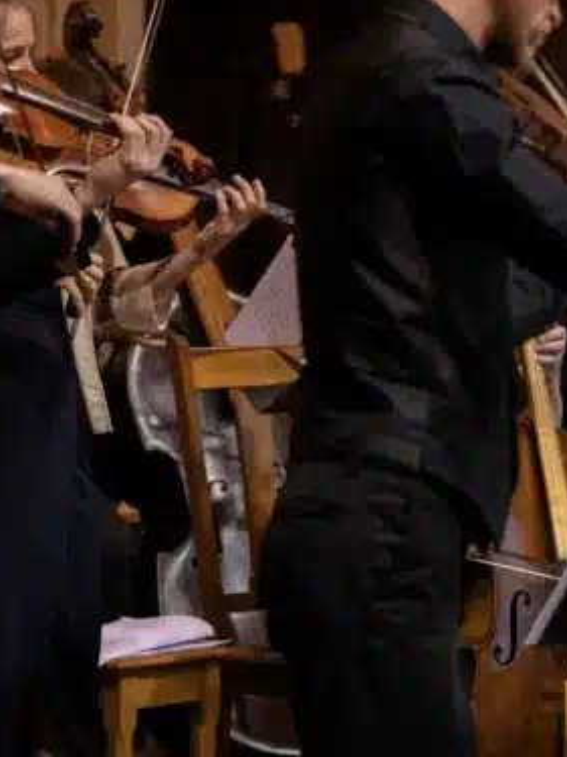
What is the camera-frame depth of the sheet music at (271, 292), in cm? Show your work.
Opposite edges: (289, 235), (289, 347)
Physical size across the view ≈ 17.4 cm
Size in pixels = 347 - 235 = 112 px
Focal length ≈ 4250 px
Depth = focal length · physical size / size in pixels = 4250 · 17.4 / 112 = 660.3 cm
